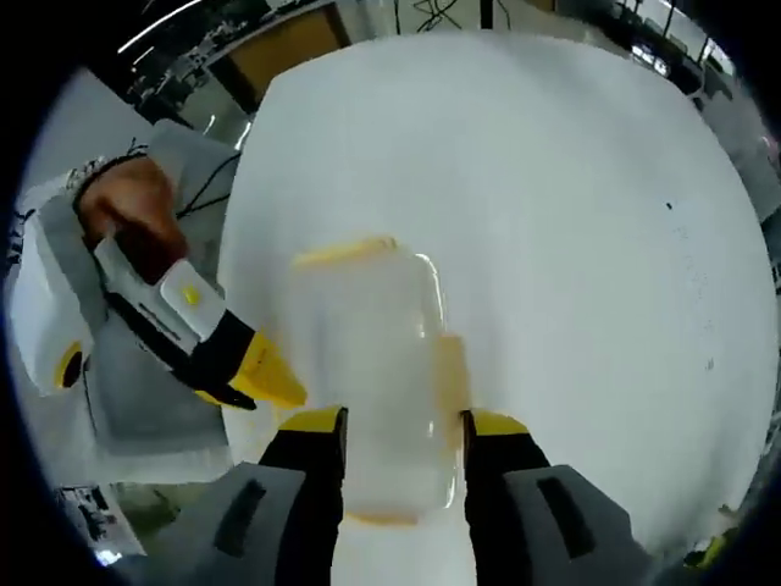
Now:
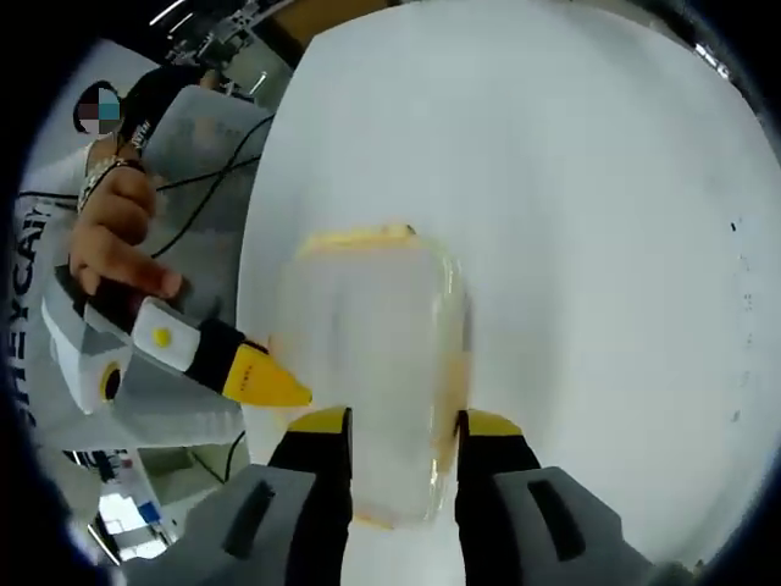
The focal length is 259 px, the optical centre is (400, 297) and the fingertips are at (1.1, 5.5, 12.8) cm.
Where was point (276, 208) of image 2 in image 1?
[251, 229]
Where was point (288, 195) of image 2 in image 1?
[263, 217]
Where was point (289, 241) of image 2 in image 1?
[269, 260]
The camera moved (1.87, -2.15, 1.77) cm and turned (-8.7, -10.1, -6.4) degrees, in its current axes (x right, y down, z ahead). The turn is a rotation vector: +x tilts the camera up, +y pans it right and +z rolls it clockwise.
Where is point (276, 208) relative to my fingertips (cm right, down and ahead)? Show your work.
Same point in image 1: (251, 229)
Lens distortion: too large to triangulate
Estimated depth ≈ 25.9 cm
Right of the camera ≈ -14.2 cm
Down from the camera ≈ -10.2 cm
From the fingertips = (right, down, depth) − fingertips = (-14.2, -10.2, 25.9) − (1.1, 5.5, 12.8) = (-15.3, -15.7, 13.1) cm
Between the fingers? no
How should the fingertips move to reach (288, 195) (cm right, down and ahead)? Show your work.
Same point in image 1: (263, 217)
Lens distortion: too large to triangulate
Estimated depth ≈ 25.4 cm
Right of the camera ≈ -12.5 cm
Down from the camera ≈ -11.3 cm
From the fingertips = (right, down, depth) − fingertips = (-12.5, -11.3, 25.4) − (1.1, 5.5, 12.8) = (-13.6, -16.8, 12.6) cm
Between the fingers? no
